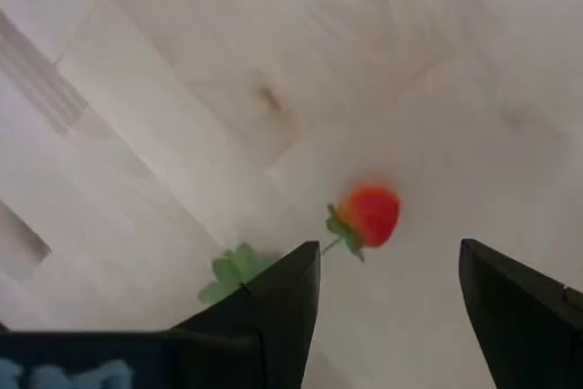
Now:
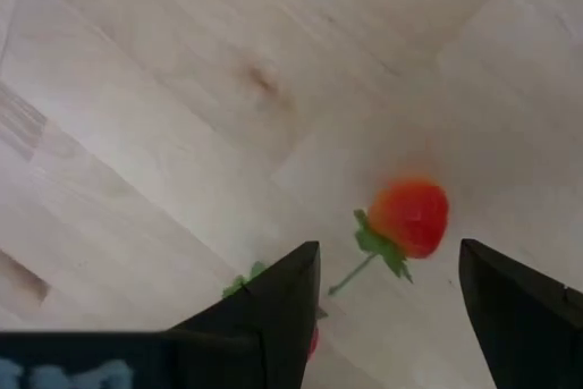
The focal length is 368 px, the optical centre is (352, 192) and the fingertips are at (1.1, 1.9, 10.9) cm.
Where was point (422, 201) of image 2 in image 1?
[380, 203]
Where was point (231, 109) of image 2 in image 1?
[242, 117]
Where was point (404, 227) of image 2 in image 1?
[365, 222]
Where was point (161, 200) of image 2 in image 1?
[172, 183]
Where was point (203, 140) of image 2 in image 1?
[216, 137]
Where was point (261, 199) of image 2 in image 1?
[253, 189]
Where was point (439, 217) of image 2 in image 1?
[392, 217]
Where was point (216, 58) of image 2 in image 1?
[237, 77]
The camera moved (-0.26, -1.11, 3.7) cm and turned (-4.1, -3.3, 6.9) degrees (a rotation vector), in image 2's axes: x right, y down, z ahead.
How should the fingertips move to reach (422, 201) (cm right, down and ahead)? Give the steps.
Match in image 1: (380, 203)
Lens distortion: small
Without the rotation = (380, 203) rotated by (4.1, 3.3, -6.9) degrees = (401, 172)
Disparity in y = 172 - 201 = -29 px
Pixels from centre = 172 - 192 = -20 px
Depth = (focal length * move down - pixels from centre * move ahead) / disparity = (368 * (-1.11) - (-20) * 3.7) / (-29) = (-408.48 - (-74)) / (-29) = -334.48 / (-29) = 11.5 cm
Right of the camera = (x - centre x) * depth / focal length = (422 - 352) * 11.5 / 368 = 2.2 cm
Down from the camera = (y - centre y) * depth / focal length = (201 - 192) * 11.5 / 368 = 0.3 cm
Offset = (right, down, depth) - fingertips = (2.2, 0.3, 11.5) - (1.1, 1.9, 10.9) = (1.1, -1.6, 0.6) cm
Between the fingers? maybe
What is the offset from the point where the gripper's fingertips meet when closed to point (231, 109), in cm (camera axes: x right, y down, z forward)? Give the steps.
Match in image 1: (242, 117)
Lens distortion: small
Without the rotation = (242, 117) rotated by (4.1, 3.3, -6.9) degrees = (253, 103)
Disparity in x = 253 - 231 = 22 px
Pixels from centre = 253 - 352 = -99 px
Depth = (focal length * move right - pixels from centre * move ahead) / disparity = (368 * (-0.26) - (-99) * 3.7) / 22 = (-95.68 - (-366.3)) / 22 = 270.62 / 22 = 12.3 cm
Right of the camera = (x - centre x) * depth / focal length = (231 - 352) * 12.3 / 368 = -4.0 cm
Down from the camera = (y - centre y) * depth / focal length = (109 - 192) * 12.3 / 368 = -2.8 cm
Offset = (right, down, depth) - fingertips = (-4.0, -2.8, 12.3) - (1.1, 1.9, 10.9) = (-5.1, -4.7, 1.4) cm
Between the fingers? no
